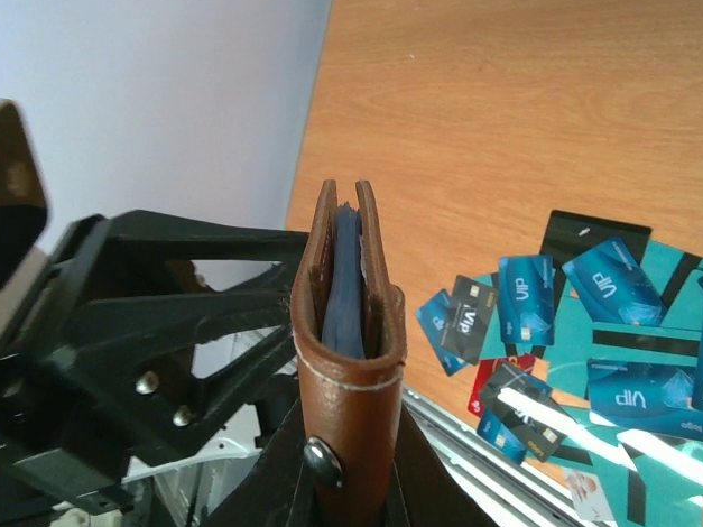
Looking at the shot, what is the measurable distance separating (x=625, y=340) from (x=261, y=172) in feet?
1.978

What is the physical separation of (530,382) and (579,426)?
53 millimetres

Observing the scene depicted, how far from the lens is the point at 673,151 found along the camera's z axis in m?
0.349

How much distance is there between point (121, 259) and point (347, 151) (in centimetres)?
50.5

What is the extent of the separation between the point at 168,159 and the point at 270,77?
219 mm

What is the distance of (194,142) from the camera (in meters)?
0.681

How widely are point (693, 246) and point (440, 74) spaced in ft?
1.054

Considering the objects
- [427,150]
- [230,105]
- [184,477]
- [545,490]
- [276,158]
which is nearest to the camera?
[545,490]

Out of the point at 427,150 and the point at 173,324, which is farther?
the point at 427,150

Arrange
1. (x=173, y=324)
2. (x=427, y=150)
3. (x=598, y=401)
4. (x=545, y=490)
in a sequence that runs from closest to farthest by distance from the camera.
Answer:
(x=173, y=324)
(x=598, y=401)
(x=545, y=490)
(x=427, y=150)

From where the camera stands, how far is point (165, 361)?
0.146 meters

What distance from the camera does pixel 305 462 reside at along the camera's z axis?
6.4 centimetres

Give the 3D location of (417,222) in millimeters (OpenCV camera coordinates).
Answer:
(80, -50, 535)

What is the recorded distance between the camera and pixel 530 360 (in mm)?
425

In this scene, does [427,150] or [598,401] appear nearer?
[598,401]

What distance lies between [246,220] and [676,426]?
2.150 ft

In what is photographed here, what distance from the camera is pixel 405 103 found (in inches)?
22.04

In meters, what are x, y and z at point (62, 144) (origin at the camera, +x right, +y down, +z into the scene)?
(-0.381, -0.157, 0.567)

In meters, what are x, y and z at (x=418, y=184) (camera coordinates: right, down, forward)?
(0.082, -0.096, 0.536)

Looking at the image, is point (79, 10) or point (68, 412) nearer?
point (68, 412)

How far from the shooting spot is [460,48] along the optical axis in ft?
1.644

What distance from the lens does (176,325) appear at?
12.9cm

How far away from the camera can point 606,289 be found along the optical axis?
1.237 feet
